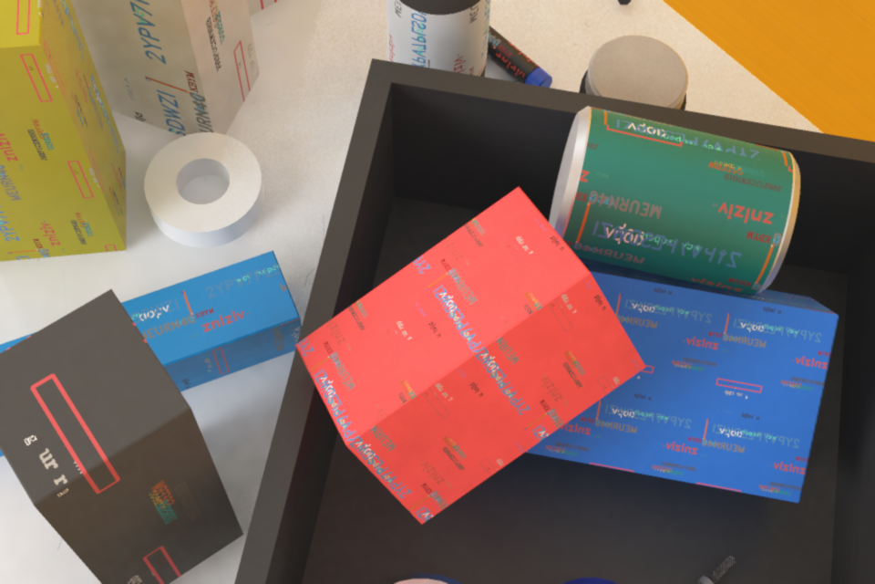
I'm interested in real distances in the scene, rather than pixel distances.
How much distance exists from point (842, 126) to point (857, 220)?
1.383 feet

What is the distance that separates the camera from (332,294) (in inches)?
24.76

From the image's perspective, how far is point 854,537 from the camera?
2.162ft

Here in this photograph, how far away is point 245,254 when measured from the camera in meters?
0.774

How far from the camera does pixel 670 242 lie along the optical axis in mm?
624

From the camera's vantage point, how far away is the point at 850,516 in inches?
26.46

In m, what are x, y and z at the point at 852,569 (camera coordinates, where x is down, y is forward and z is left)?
(0.139, 0.652, -0.208)

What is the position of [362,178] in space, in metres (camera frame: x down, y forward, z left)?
(-0.057, 0.658, 0.038)

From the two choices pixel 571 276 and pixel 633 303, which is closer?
pixel 571 276

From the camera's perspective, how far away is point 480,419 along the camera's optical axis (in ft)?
1.871

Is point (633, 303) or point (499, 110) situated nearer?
point (633, 303)

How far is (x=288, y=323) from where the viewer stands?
28.03 inches

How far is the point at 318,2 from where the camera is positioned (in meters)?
0.858

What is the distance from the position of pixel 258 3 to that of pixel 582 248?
326 mm

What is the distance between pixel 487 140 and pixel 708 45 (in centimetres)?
21.3

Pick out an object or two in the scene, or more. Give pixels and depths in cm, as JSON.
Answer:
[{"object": "box", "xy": [111, 448], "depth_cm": 52.3}, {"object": "can", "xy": [675, 201], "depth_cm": 61.6}]

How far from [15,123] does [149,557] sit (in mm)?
224

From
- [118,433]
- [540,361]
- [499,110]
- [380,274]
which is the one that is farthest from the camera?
[380,274]
